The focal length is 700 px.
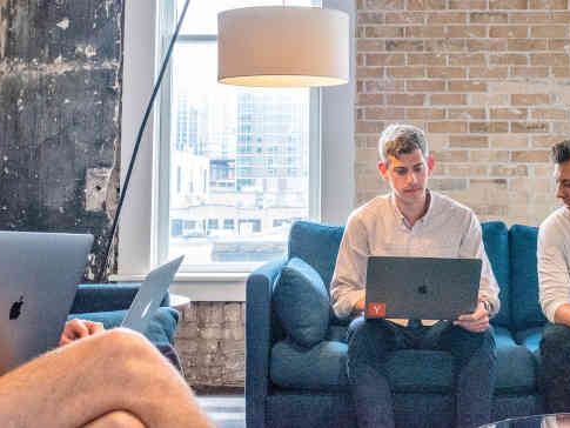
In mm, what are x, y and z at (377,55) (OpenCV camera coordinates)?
(491, -835, 3685)

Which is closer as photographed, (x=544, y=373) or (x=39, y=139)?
(x=544, y=373)

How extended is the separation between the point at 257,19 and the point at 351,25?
1243 millimetres

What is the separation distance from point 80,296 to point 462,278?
1424mm

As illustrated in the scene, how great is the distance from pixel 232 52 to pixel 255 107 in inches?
48.6

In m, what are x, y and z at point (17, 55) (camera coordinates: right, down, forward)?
(-1.44, -0.85, 3.79)

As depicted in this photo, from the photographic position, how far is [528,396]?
2.51 m

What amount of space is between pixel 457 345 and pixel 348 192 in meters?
1.40

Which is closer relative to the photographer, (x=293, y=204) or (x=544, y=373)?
(x=544, y=373)

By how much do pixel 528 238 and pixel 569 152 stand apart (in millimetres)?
708

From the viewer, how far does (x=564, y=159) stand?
248 cm

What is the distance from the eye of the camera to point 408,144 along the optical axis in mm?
2529

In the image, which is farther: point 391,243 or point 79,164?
point 79,164

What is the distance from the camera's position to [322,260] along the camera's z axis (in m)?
3.13

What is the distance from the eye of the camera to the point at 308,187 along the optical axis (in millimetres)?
3803

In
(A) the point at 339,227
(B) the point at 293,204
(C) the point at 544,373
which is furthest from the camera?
(B) the point at 293,204

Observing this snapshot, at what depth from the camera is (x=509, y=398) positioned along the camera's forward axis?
2504mm

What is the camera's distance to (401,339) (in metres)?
2.52

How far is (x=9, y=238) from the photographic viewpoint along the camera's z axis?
1230 mm

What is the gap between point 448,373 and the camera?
97.2 inches

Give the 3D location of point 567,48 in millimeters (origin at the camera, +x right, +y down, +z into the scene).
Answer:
(1460, -855, 3589)

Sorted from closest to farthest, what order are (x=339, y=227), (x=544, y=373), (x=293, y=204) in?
(x=544, y=373) → (x=339, y=227) → (x=293, y=204)

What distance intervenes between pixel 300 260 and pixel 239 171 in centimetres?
97
